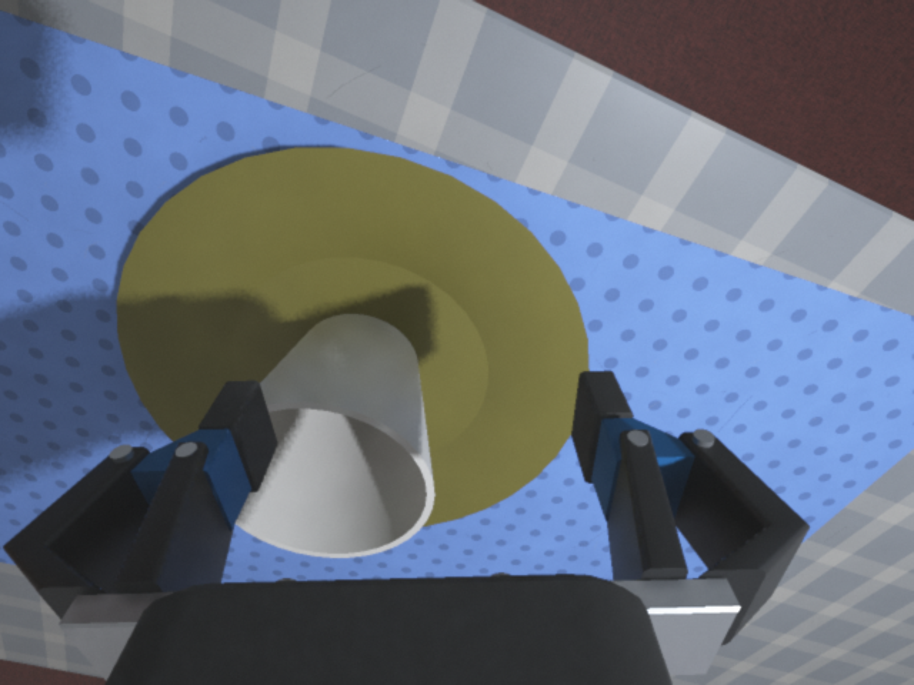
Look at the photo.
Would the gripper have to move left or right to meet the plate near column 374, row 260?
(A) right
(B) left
B
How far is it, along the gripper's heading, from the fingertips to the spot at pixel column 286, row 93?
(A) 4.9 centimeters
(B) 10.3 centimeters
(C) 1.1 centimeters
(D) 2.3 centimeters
B
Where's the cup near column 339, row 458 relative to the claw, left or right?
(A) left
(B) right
A
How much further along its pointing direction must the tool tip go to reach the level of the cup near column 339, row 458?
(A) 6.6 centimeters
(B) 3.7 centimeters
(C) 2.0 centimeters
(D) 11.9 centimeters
A
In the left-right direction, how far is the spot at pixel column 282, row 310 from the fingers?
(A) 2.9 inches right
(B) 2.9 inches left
B
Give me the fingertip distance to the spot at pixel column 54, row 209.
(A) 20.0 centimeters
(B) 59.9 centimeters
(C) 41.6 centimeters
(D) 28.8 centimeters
A
